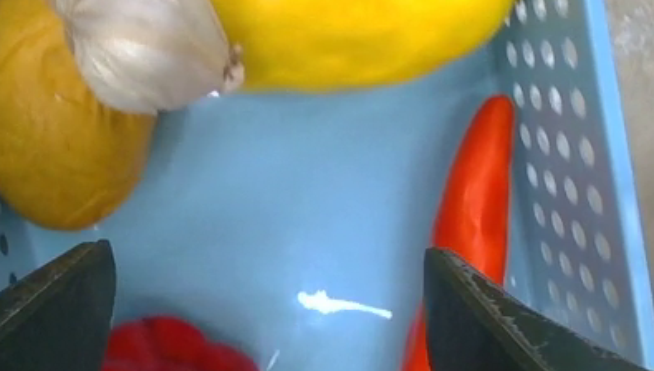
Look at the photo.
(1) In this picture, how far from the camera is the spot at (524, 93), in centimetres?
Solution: 25.0 centimetres
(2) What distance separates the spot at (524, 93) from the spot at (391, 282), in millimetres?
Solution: 90 millimetres
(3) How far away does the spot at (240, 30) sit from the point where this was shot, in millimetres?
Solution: 215 millimetres
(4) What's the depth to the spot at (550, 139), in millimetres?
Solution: 238 millimetres
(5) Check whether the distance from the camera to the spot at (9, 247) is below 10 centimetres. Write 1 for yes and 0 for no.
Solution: 0
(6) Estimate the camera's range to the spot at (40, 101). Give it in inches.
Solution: 8.5 inches
